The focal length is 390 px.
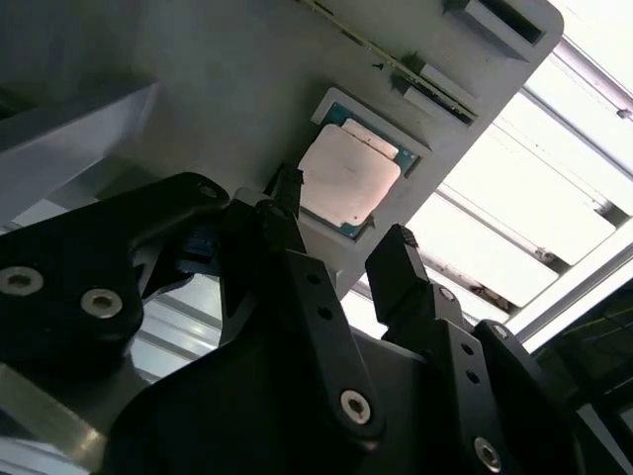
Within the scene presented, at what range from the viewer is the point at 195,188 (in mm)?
108

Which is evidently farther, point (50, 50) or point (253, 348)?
point (50, 50)

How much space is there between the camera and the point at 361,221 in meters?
0.196

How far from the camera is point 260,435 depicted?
0.062 m

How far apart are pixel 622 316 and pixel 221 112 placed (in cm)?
145.8

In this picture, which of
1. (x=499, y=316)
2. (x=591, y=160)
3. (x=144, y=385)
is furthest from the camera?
(x=499, y=316)

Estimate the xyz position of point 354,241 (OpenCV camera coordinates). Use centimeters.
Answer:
(2.1, 0.4, 20.6)

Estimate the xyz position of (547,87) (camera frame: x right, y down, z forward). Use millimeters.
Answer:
(109, -69, 181)

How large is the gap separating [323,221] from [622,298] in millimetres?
1343

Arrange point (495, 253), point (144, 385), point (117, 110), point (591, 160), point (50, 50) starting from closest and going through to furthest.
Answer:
point (144, 385), point (117, 110), point (50, 50), point (591, 160), point (495, 253)

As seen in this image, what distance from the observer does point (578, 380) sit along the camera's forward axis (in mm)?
1216

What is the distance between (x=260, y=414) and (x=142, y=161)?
0.558 feet

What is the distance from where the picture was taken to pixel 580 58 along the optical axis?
17.4cm

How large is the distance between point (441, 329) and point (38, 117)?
0.430 feet

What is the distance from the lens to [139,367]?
289mm

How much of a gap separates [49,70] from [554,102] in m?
0.237

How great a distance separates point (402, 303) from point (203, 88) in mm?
131

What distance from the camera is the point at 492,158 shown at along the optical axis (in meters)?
0.199

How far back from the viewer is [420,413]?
77 mm

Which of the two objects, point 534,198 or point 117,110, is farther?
point 534,198

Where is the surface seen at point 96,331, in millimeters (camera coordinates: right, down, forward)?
(-34, 15, 60)

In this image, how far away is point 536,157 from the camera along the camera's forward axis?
0.199 metres

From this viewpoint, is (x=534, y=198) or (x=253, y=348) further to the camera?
(x=534, y=198)
